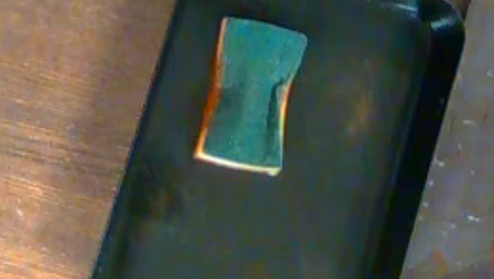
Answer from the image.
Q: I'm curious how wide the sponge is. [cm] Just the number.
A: 5.0
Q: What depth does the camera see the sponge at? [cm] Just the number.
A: 40.3
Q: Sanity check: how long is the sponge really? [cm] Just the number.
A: 9.4
